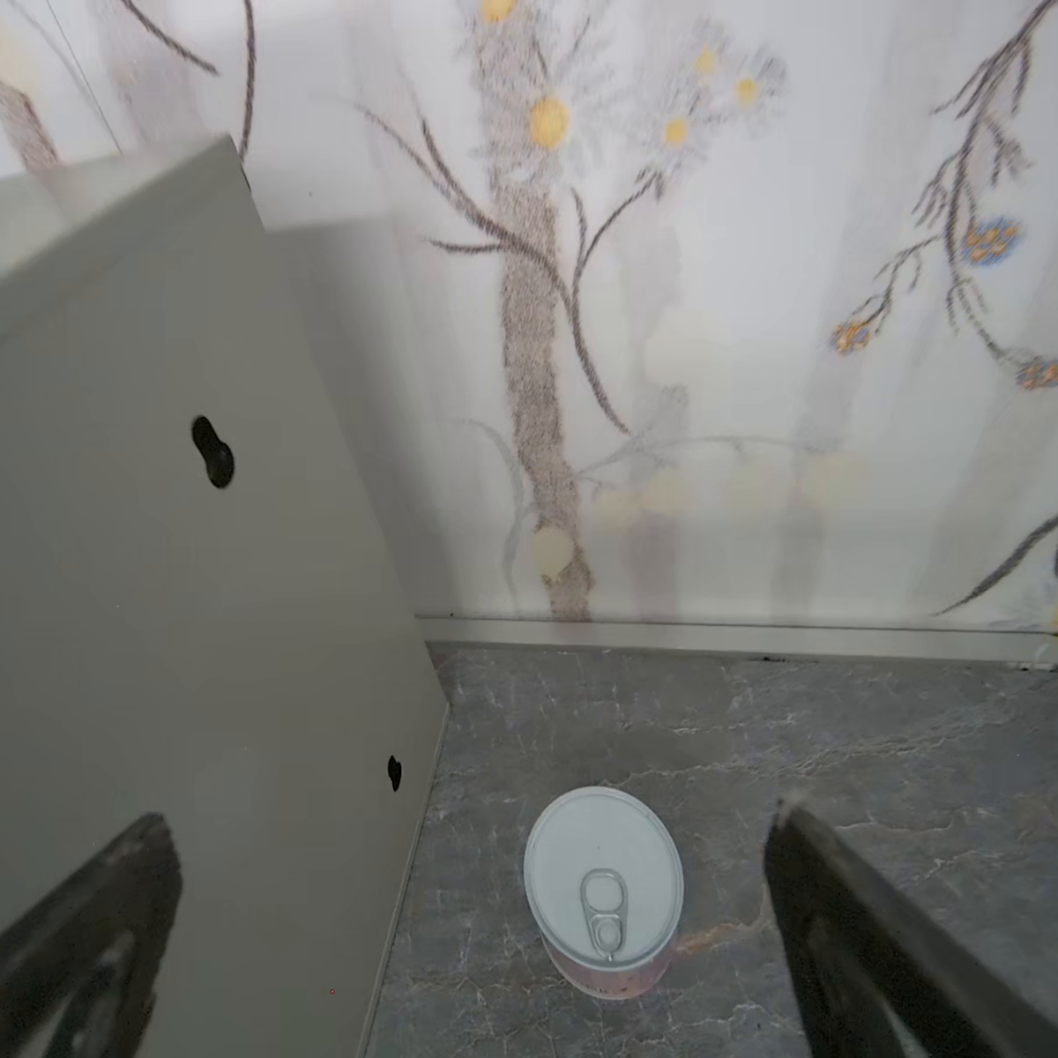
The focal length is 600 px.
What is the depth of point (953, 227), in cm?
28.2
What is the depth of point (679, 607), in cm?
46.6
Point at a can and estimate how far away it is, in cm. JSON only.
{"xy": [604, 868], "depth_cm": 29.1}
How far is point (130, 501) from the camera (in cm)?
16.2
